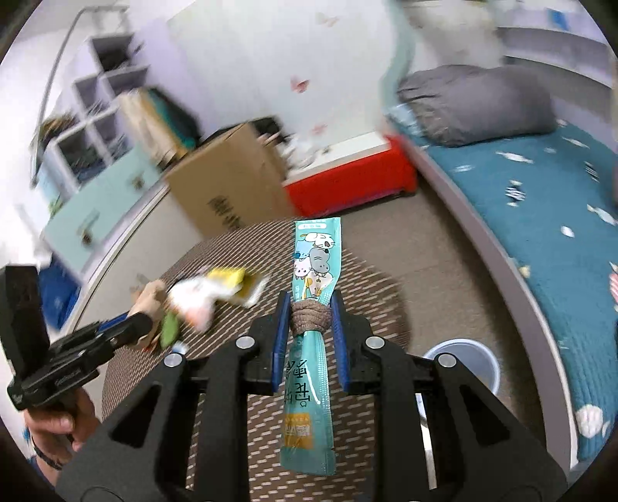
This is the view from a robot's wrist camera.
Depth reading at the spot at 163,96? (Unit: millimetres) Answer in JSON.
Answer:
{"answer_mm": 1129}
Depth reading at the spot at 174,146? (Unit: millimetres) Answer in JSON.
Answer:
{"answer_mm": 1111}
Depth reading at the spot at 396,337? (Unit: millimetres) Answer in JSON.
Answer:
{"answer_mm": 207}
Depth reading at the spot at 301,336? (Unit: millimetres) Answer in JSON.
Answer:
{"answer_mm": 111}
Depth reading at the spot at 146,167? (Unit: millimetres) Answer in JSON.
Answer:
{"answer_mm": 1016}
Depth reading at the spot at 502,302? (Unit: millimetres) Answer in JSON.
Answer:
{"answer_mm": 723}
